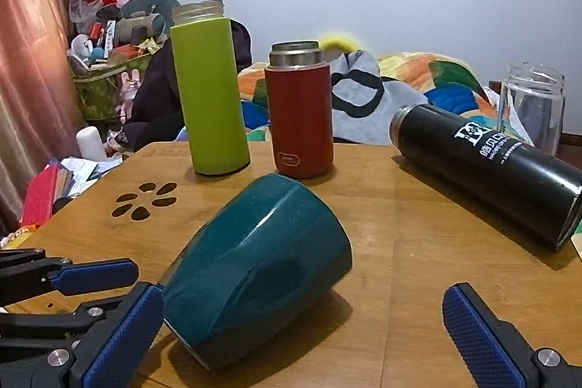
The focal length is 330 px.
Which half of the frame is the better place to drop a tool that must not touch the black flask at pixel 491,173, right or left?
left
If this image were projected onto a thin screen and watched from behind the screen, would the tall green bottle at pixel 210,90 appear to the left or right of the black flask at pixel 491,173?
right
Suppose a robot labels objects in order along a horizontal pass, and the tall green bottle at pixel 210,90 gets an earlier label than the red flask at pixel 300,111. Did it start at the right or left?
left
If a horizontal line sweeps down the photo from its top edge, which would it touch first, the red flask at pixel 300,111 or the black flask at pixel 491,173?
the red flask
